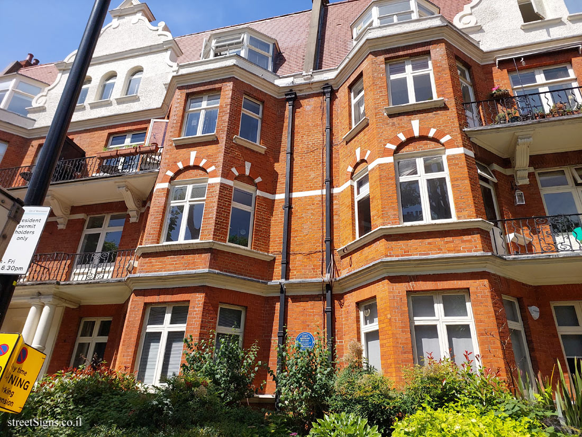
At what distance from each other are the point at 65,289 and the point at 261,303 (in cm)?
678

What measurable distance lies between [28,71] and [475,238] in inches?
1015

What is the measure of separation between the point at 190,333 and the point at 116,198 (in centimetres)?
731

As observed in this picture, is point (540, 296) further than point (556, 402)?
Yes

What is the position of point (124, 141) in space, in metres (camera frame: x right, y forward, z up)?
(-7.25, 16.53, 3.33)

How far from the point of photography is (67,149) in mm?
15164

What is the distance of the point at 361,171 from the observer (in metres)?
11.9

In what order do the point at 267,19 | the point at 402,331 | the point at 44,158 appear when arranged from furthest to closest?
the point at 267,19 → the point at 402,331 → the point at 44,158

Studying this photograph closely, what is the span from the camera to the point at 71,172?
48.7 ft

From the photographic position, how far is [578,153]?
37.5 ft

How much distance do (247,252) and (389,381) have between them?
212 inches

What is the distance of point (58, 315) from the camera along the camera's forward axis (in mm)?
13258

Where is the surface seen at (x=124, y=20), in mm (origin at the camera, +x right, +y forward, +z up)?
(-8893, 20266, 10542)

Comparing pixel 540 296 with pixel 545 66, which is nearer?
pixel 540 296

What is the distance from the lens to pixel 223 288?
10.8 m

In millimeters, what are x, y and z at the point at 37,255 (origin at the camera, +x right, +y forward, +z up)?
(-9436, 14148, -1377)

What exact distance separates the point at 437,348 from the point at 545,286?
12.9ft

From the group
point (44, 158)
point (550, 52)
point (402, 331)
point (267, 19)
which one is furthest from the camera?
point (267, 19)

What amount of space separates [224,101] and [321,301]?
25.4 ft

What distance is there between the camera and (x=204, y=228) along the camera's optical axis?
37.3 ft

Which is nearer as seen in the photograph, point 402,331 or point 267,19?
point 402,331

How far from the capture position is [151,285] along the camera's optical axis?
35.9 feet

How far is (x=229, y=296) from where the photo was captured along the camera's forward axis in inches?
426
